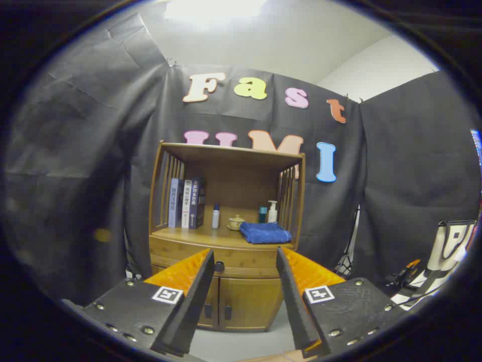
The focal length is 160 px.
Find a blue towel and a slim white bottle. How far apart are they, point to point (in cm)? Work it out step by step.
Blue towel: pixel (268, 233), depth ≈ 60.5 cm
Slim white bottle: pixel (217, 211), depth ≈ 79.7 cm
Offset in the image plane ≈ 24.0 cm
Depth offset = 79.7 - 60.5 = 19.2 cm
Straight-line distance = √(offset in the image plane² + depth offset²) = √(24.0² + 19.2²) = 30.7 cm
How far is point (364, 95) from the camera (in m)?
1.088
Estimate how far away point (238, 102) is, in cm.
94.6
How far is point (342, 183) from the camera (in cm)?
105.3
